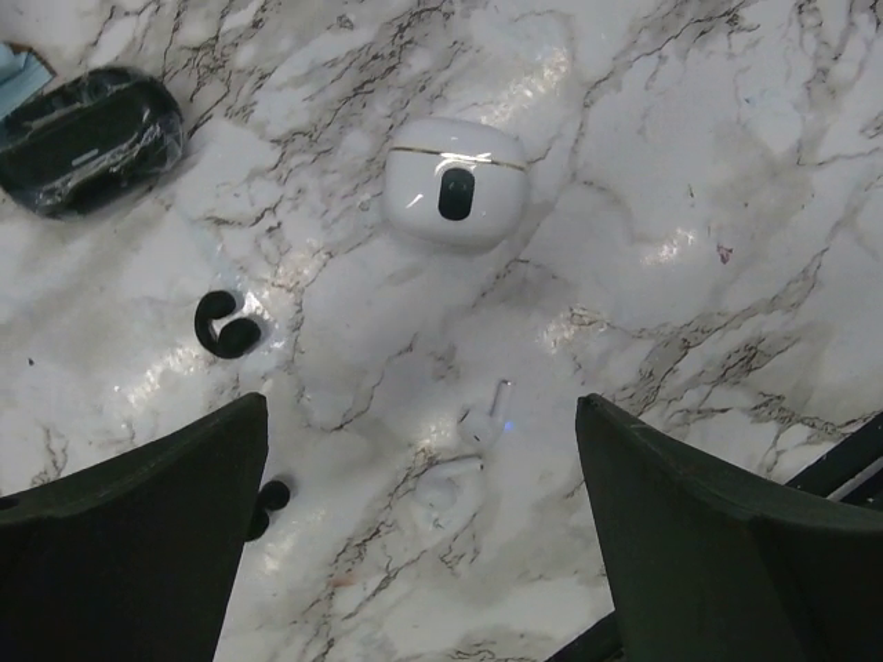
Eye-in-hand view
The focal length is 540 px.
To grasp the white case seen at 455,193, what opening width is needed? In cm, please. Just the number.

5.3

Please report the distance between the lens and the black oval case seen at 84,138. In cm, please. Just the number.

18.1

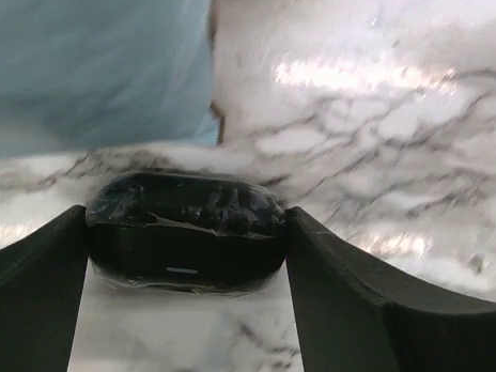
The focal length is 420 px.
To grasp the black oval charging case, what opening width is needed? In cm, please. Just the number.

3.7

Please report the distance between the lens and the black oval charging case. In cm, please. Just the number.

12.8

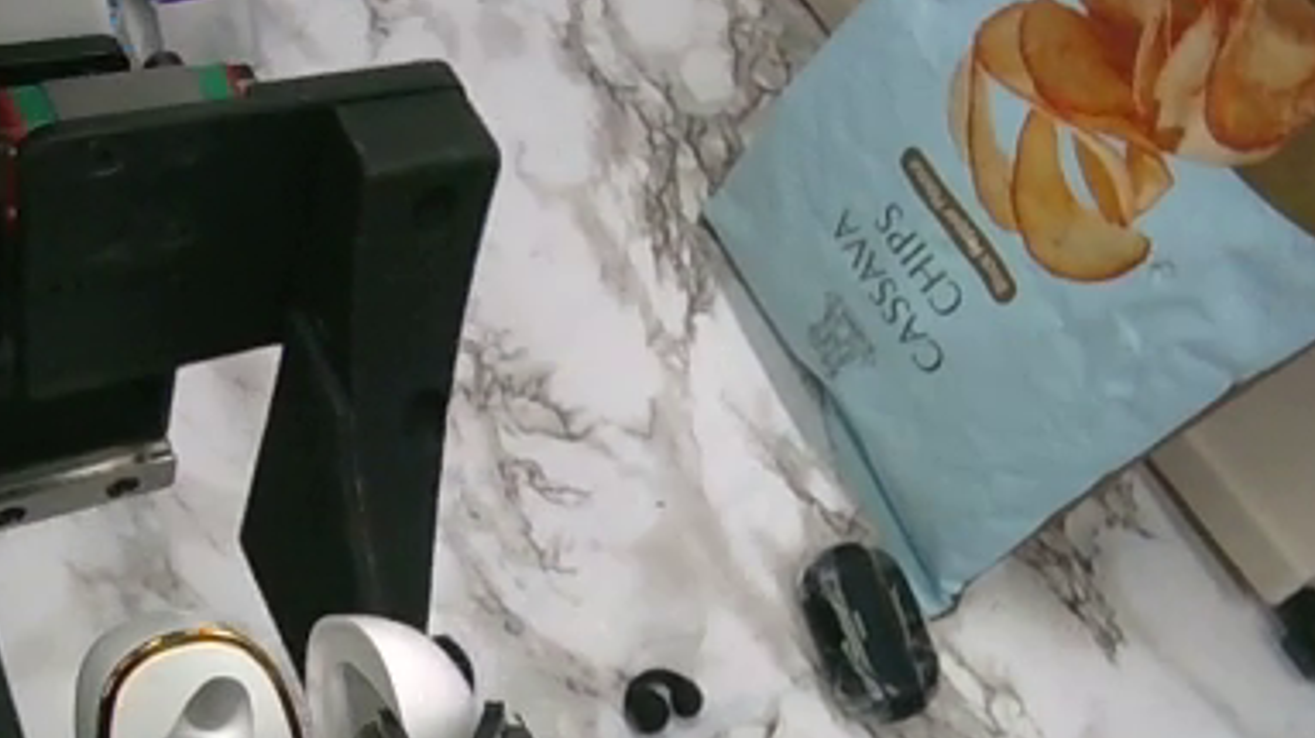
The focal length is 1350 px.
To grasp the larger black oval case, what opening width is needed? In cm, please. Just the number.

3.9

Please report the distance between the lens and the larger black oval case. In cm, please. Just the number.

46.9

